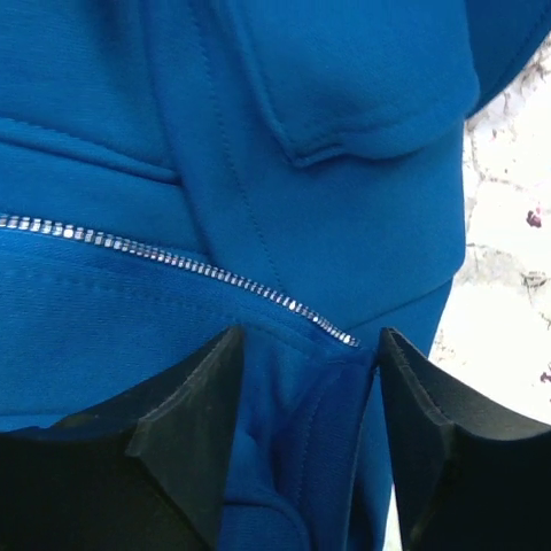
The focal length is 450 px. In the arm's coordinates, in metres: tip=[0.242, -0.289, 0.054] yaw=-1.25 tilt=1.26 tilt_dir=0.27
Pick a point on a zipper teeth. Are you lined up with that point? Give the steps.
Zipper teeth: at (26, 224)
Where the gripper would land if lowered vertically: (308, 342)
Error right in the image ≈ -0.078 m
Error up in the image ≈ 0.018 m
Image right, in the arm's axes = (cos(yaw), sin(yaw)) = (cos(-1.25), sin(-1.25)) = (0.315, -0.949)
Image up, in the arm's axes = (-sin(yaw), cos(yaw)) = (0.949, 0.315)
Move = error right × image right + error up × image up = -0.078 × (0.315, -0.949) + 0.018 × (0.949, 0.315) = (-0.007, 0.080) m
Goal = tip + move = (0.242, -0.289) + (-0.007, 0.080) = (0.235, -0.209) m
Length of the move = √((-0.007)² + 0.080²) = 0.080 m
Lined up (within 0.02 m)? 0.080 ≥ 0.02, so no
